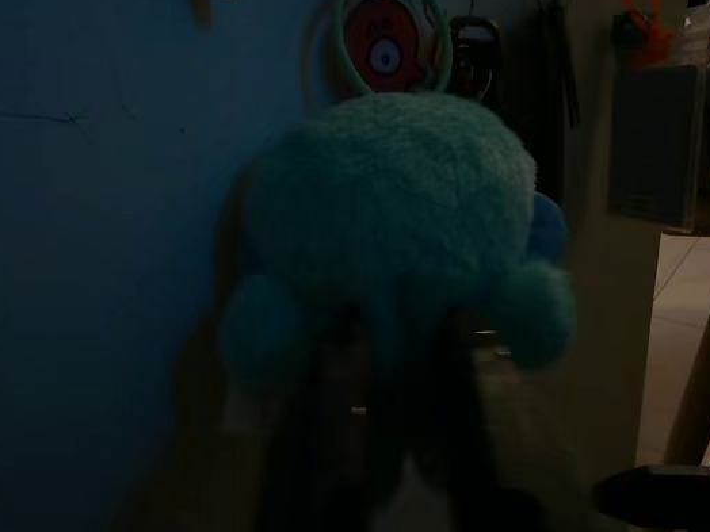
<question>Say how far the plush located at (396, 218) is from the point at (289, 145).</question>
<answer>30 mm</answer>
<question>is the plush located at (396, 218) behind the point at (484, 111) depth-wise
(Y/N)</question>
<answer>N</answer>
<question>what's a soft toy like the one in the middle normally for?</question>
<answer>cuddling, play or decoration</answer>
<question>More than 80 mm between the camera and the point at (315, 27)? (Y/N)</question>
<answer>Y</answer>
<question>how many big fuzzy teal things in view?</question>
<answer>one</answer>
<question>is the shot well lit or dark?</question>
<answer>very dark</answer>
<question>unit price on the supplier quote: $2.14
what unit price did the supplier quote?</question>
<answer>$2.14</answer>
